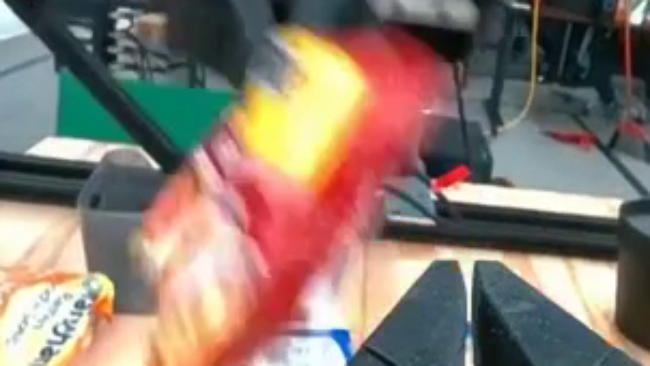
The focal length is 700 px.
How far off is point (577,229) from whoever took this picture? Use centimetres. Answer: 68.6
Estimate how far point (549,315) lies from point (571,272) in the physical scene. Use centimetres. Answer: 58.7
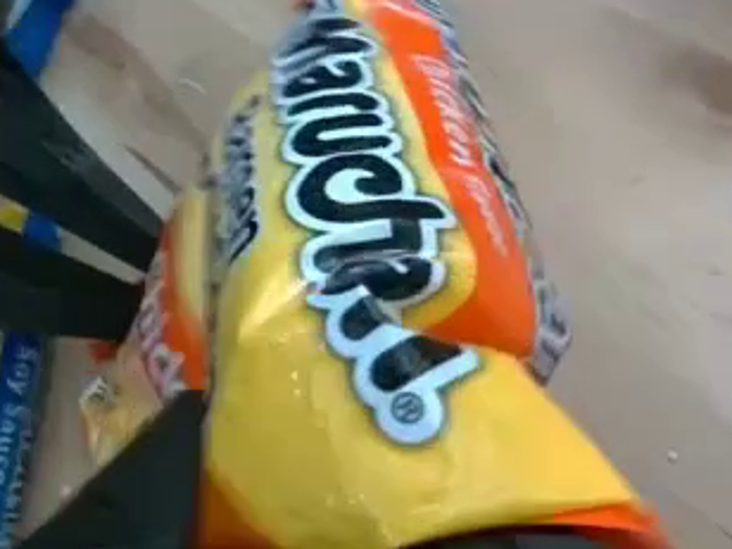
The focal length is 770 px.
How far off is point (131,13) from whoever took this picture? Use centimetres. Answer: 23.0
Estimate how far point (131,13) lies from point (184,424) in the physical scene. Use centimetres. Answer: 17.9
